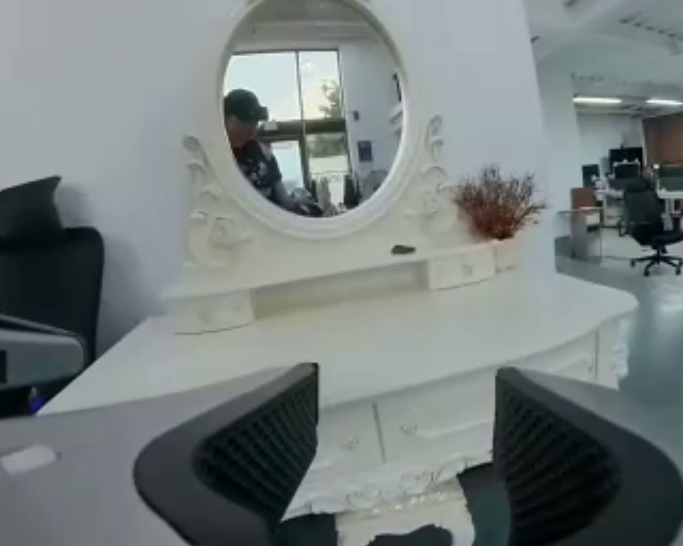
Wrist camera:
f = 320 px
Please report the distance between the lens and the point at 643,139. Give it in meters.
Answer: roughly 3.13 m
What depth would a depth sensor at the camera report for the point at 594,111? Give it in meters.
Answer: roughly 3.05 m
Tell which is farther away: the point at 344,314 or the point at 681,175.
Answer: the point at 681,175
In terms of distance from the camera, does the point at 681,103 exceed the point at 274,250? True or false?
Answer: true
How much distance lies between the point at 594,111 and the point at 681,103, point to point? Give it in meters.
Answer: roughly 1.54 m
